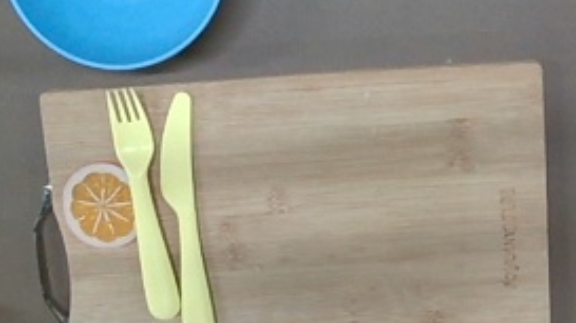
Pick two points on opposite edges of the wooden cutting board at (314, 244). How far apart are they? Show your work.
Physical size ≈ 32.2 cm
Opposite edges: (68, 258), (546, 231)
Apparent size = √((546 - 68)² + (258 - 231)²) = 479 px
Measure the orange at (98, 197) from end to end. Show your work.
Physical size ≈ 5.6 cm
Opposite edges: (98, 163), (98, 245)
Apparent size = 245 - 163 = 82 px
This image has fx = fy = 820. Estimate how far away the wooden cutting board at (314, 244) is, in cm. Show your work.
Distance = focal length · physical size / apparent size = 820 · 32.2 / 479 = 55.1 cm
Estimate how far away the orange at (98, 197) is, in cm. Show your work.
Distance = focal length · physical size / apparent size = 820 · 5.6 / 82 = 56.0 cm
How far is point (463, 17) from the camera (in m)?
0.54
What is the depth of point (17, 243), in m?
0.56
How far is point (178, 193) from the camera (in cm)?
54.0
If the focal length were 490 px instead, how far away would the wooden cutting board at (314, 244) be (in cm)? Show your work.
Distance = focal length · physical size / apparent size = 490 · 32.2 / 479 = 32.9 cm
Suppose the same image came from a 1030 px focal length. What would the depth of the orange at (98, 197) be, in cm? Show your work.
Distance = focal length · physical size / apparent size = 1030 · 5.6 / 82 = 70.3 cm
